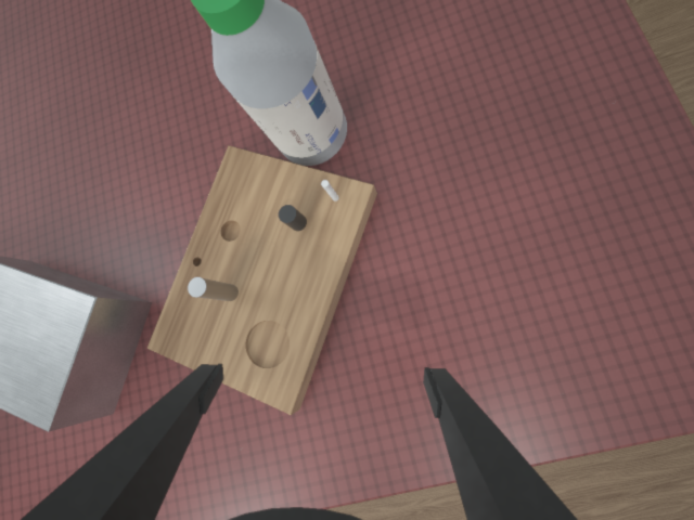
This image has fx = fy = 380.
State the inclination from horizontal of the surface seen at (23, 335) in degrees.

0°.

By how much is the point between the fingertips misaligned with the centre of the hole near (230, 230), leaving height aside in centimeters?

13 centimetres.

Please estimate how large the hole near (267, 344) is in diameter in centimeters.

3 centimetres.

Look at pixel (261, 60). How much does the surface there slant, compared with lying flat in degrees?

60°.

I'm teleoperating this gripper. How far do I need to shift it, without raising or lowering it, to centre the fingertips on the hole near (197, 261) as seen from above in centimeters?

14 centimetres.

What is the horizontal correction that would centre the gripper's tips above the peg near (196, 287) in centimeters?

10 centimetres.

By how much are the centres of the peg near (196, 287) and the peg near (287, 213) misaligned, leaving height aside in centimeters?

7 centimetres.

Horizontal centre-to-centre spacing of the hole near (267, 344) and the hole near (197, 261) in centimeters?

8 centimetres.

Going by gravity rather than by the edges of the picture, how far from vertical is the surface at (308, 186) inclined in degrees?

90°.

